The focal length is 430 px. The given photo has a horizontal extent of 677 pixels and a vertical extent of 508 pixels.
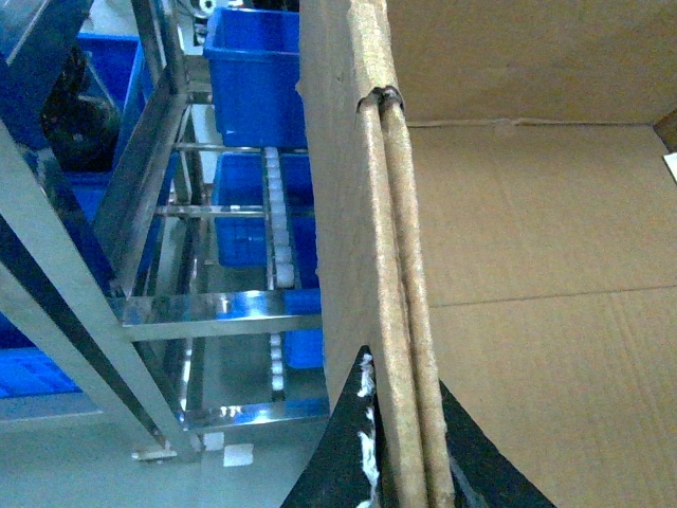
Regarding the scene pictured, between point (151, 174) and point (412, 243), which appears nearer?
point (412, 243)

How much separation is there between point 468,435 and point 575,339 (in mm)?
244

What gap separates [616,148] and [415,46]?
20.2 centimetres

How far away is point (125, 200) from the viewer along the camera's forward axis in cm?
61.2

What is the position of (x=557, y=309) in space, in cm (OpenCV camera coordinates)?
(13.9, 3.1, 28.0)

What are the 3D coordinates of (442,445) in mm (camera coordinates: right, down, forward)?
(15, 28, 65)

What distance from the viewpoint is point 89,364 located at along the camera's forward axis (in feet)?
1.723

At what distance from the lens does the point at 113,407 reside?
0.653 m

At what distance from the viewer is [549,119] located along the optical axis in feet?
1.137

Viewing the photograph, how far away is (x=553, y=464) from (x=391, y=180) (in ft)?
0.765

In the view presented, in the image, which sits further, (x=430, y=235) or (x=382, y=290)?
(x=430, y=235)

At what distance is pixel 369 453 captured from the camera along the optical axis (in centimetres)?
6.4

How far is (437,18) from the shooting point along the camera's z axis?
0.249m

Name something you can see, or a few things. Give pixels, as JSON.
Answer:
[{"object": "roller shelf", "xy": [202, 306]}]

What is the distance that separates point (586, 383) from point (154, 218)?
608 mm

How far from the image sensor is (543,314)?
27.8 cm

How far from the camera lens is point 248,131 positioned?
2.570 feet

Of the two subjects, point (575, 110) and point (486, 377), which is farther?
point (575, 110)
